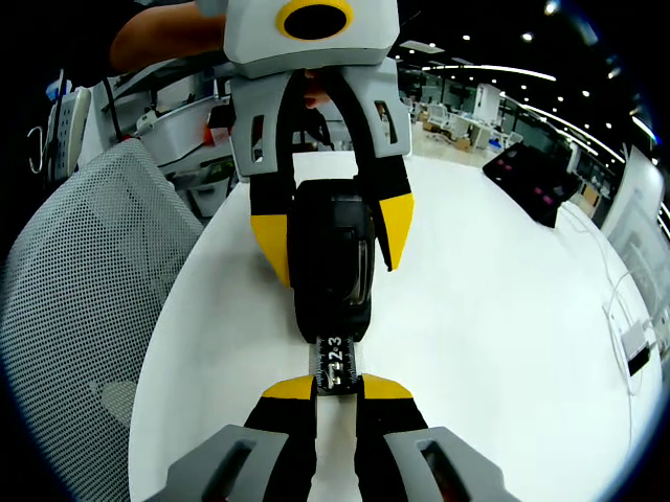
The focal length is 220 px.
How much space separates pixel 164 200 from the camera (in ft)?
0.653

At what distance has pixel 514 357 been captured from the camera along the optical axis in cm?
12.7

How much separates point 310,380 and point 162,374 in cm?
12.5

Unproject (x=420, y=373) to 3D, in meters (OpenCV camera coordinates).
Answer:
(0.056, 0.072, 0.128)

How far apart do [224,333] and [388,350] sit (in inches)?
4.75

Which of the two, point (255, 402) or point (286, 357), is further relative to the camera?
point (286, 357)

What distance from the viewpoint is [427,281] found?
0.603ft

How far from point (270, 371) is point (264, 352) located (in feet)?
0.049

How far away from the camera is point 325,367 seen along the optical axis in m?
0.118

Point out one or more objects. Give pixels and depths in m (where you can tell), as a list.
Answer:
- black tape measure case [330,257]: 0.112 m
- mesh chair [84,315]

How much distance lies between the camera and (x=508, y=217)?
0.906ft

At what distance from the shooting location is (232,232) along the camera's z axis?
0.761ft

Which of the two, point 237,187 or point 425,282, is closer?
point 425,282

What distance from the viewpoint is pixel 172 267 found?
0.670ft

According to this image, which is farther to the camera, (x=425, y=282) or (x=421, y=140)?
(x=421, y=140)

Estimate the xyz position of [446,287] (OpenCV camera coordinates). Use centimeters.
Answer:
(9.7, 1.9, 17.9)

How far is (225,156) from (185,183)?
599 mm

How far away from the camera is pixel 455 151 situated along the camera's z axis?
2.681 metres
